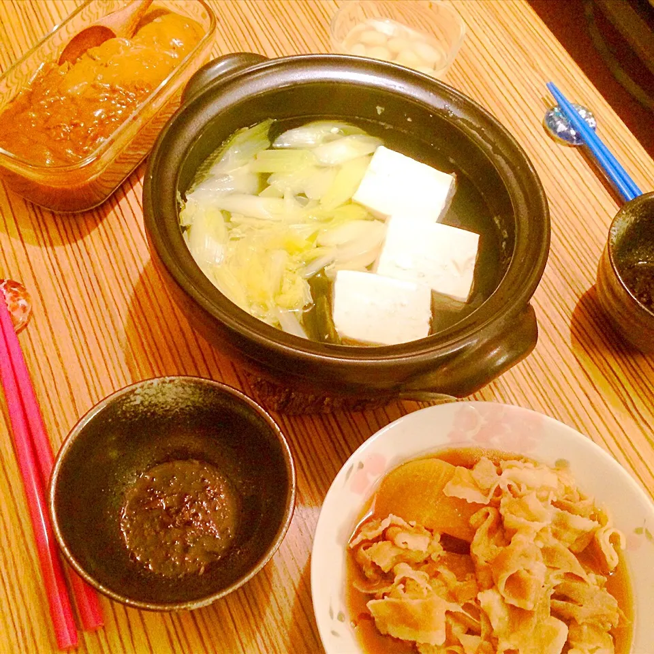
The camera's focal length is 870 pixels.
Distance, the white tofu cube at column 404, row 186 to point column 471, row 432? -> 15.9 centimetres
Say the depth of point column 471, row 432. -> 48.0 centimetres
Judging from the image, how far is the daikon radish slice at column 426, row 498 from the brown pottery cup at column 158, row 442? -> 14.9 centimetres
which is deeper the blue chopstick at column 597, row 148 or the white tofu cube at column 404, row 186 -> The blue chopstick
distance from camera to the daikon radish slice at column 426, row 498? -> 46.1 centimetres
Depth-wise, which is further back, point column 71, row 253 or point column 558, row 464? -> Point column 71, row 253
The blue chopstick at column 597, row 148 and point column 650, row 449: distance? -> 23.1 centimetres
